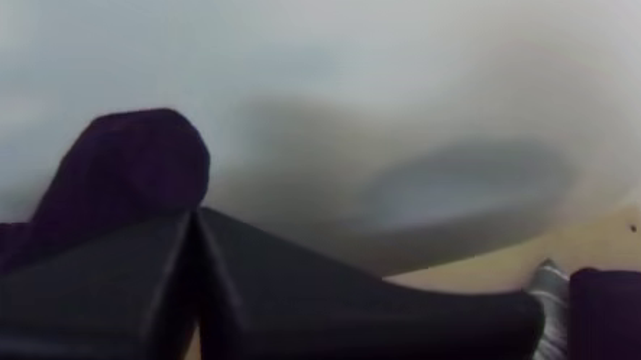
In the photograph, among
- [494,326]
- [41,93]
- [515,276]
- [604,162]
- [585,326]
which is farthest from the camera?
[604,162]

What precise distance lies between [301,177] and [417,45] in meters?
0.103

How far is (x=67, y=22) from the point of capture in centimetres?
15.7

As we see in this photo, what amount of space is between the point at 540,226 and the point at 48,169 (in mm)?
522

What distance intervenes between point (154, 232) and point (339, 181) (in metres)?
0.233

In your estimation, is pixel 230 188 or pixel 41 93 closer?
pixel 41 93

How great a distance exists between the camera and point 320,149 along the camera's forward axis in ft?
0.902

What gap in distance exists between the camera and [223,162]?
0.255 metres

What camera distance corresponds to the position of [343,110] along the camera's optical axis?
254 mm

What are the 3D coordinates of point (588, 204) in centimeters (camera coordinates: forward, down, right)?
(57.8, 4.6, 35.0)

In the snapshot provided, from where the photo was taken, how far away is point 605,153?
46.8cm

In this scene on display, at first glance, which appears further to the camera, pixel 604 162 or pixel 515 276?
pixel 604 162

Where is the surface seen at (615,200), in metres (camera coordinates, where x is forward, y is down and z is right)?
(0.637, 0.049, 0.437)

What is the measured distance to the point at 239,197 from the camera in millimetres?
285

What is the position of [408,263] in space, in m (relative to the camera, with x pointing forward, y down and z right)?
(0.470, 0.081, 0.086)

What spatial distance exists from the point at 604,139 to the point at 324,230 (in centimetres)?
29.9

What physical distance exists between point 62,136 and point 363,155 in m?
0.168

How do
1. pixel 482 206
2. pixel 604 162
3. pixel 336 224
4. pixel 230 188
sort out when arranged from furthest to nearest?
pixel 604 162 → pixel 482 206 → pixel 336 224 → pixel 230 188

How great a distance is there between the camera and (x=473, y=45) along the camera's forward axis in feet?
0.811

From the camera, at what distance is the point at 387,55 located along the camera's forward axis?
231 mm

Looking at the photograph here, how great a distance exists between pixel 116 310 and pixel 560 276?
0.951 feet

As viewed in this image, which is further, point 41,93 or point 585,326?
point 585,326

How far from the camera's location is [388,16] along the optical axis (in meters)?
0.210
